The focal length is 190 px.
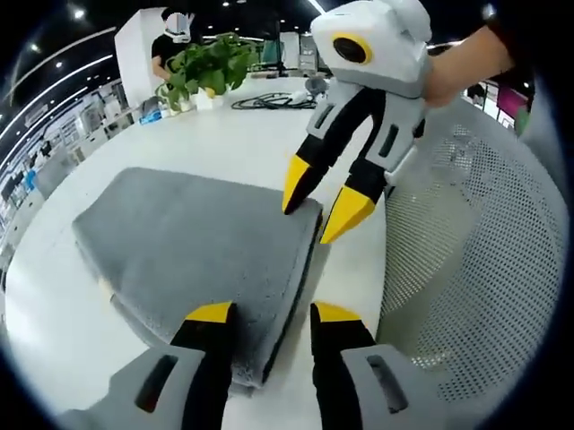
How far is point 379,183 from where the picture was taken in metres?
0.115

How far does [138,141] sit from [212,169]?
44.1 centimetres

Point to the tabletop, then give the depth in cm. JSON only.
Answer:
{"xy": [225, 143], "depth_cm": 33.9}

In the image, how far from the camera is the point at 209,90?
508 millimetres

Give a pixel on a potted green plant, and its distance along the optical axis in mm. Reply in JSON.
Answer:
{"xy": [208, 64], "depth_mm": 436}

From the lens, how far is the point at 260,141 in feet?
1.101

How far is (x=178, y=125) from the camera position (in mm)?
492

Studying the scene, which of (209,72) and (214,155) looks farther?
(209,72)

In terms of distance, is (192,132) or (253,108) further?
(253,108)

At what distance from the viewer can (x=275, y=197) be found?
0.635 ft

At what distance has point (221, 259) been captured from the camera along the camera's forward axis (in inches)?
5.85

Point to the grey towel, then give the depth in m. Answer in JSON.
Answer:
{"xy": [207, 246], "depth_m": 0.157}

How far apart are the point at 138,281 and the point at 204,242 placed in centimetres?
7.7

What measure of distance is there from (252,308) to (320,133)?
14.6cm

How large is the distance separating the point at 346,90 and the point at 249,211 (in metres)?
0.145

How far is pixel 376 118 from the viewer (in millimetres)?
132

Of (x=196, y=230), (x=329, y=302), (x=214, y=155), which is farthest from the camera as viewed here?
(x=214, y=155)

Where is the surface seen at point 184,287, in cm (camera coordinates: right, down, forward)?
(-7.7, 5.5, 13.1)

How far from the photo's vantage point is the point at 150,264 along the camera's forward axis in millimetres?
144

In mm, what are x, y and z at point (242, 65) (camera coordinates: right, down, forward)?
(-124, -501, 466)
